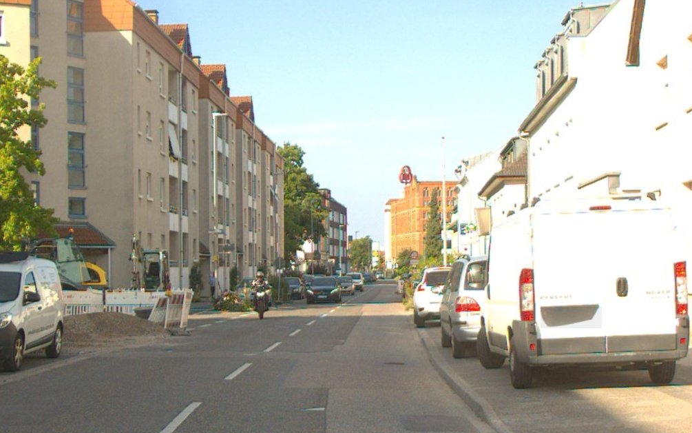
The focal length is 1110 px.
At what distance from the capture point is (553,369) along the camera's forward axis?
14304 mm

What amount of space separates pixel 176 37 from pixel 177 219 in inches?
535

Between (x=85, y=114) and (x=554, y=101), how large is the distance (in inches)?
830

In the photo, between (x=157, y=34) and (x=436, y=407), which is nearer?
(x=436, y=407)

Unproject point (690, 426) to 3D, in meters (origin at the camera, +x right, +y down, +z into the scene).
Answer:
(3.29, 1.91, 10.70)

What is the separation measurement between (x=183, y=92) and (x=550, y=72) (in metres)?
25.5

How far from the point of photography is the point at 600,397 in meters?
12.8

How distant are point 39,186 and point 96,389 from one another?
34.8 m

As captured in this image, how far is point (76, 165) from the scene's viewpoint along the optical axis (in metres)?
50.3

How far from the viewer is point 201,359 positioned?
64.5ft

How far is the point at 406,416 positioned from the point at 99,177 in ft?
131

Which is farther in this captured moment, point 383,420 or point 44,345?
point 44,345

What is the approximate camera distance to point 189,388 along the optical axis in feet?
48.0

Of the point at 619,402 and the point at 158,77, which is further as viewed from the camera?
the point at 158,77

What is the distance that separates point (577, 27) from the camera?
126ft

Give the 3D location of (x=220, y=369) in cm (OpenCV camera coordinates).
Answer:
(-201, 233, 1763)

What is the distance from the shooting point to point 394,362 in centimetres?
1925

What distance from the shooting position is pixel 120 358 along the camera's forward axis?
65.4 feet

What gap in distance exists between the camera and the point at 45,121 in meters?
41.4

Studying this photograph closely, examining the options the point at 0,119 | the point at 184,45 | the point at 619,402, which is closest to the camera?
the point at 619,402

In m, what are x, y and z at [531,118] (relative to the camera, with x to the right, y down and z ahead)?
(7.84, -3.94, 47.61)

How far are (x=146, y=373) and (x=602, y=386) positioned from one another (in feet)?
22.7

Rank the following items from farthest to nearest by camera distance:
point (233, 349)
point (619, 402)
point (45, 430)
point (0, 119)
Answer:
1. point (0, 119)
2. point (233, 349)
3. point (619, 402)
4. point (45, 430)
